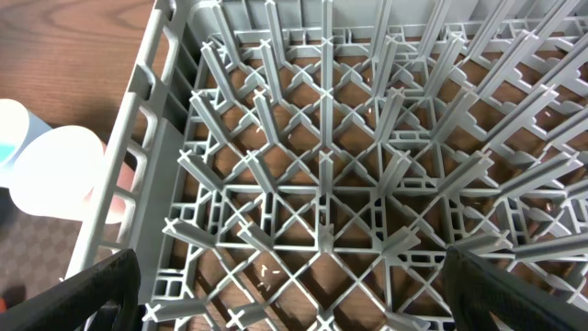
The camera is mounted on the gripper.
[request] Do you know how far the fingertips are from the light-blue cup? Use cm.
[reply] 30.3 cm
